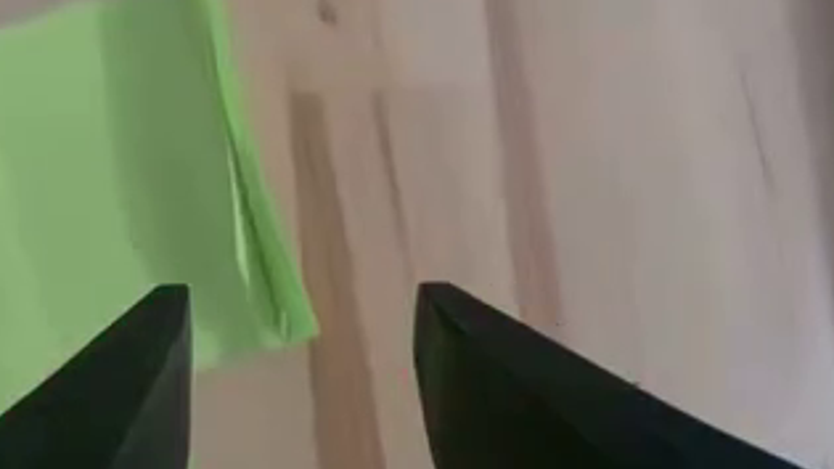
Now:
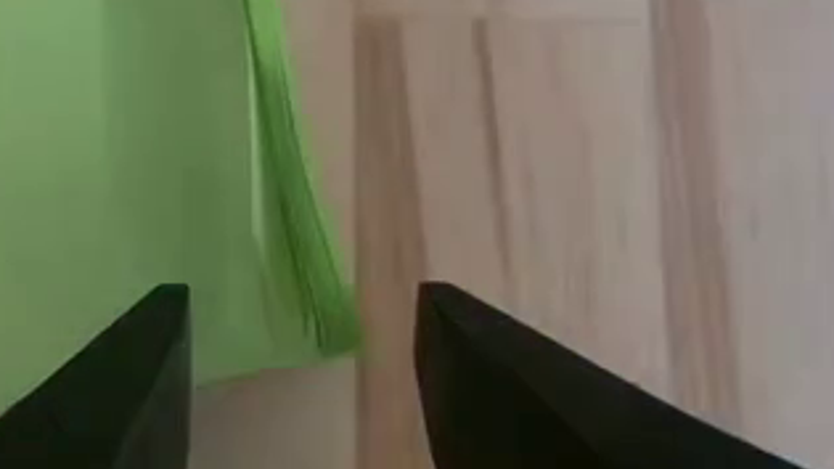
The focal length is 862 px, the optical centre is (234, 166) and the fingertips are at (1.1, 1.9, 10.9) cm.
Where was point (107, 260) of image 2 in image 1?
[126, 283]
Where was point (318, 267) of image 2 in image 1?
[282, 275]
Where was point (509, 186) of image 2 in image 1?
[406, 210]
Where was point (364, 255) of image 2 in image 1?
[307, 263]
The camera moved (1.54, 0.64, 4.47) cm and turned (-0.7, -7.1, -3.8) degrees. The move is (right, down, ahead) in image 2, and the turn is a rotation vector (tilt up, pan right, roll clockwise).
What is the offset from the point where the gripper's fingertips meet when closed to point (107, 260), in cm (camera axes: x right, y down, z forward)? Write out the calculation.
Match in image 1: (126, 283)
Lens distortion: small
Without the rotation = (126, 283) rotated by (0.7, 7.1, 3.8) degrees = (226, 268)
Disparity in x = 226 - 107 = 119 px
Pixels from centre = 226 - 234 = -8 px
Depth = (focal length × move right - pixels from centre × move ahead) / disparity = (862 × 1.54 - (-8) × 4.47) / 119 = (1327.48 - (-35.76)) / 119 = 1363.24 / 119 = 11.5 cm
Right of the camera = (x - centre x) × depth / focal length = (107 - 234) × 11.5 / 862 = -1.7 cm
Down from the camera = (y - centre y) × depth / focal length = (260 - 166) × 11.5 / 862 = 1.3 cm
From the fingertips = (right, down, depth) - fingertips = (-1.7, 1.3, 11.5) - (1.1, 1.9, 10.9) = (-2.8, -0.6, 0.6) cm
Between the fingers? maybe
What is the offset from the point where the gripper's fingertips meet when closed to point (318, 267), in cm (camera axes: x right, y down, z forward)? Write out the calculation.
Match in image 1: (282, 275)
Lens distortion: small
Without the rotation = (282, 275) rotated by (0.7, 7.1, 3.8) degrees = (383, 272)
Disparity in x = 383 - 318 = 65 px
Pixels from centre = 383 - 234 = 149 px
Depth = (focal length × move right - pixels from centre × move ahead) / disparity = (862 × 1.54 - 149 × 4.47) / 65 = (1327.48 - 666.03) / 65 = 661.45 / 65 = 10.2 cm
Right of the camera = (x - centre x) × depth / focal length = (318 - 234) × 10.2 / 862 = 1.0 cm
Down from the camera = (y - centre y) × depth / focal length = (267 - 166) × 10.2 / 862 = 1.2 cm
From the fingertips = (right, down, depth) - fingertips = (1.0, 1.2, 10.2) - (1.1, 1.9, 10.9) = (-0.1, -0.7, -0.7) cm
Between the fingers? yes
